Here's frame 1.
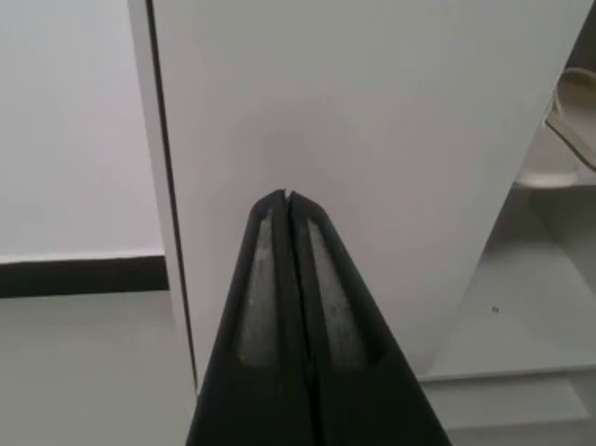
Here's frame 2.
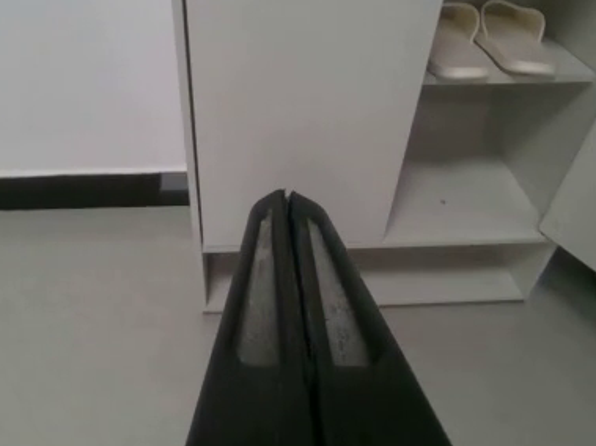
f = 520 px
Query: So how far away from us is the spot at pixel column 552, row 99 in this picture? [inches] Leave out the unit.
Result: 29.6
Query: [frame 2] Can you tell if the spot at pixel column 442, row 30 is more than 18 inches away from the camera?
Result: Yes.
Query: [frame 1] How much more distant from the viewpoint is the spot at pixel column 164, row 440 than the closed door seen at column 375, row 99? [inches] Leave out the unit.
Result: 12.2
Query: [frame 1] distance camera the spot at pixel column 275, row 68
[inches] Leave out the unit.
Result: 11.1
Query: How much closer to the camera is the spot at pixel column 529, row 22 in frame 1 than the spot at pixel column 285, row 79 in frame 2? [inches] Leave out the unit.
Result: 9.0
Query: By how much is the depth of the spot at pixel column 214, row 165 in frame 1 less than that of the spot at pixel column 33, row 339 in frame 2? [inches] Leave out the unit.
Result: 15.9
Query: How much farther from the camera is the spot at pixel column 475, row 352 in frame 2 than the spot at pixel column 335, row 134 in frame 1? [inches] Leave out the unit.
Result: 18.2
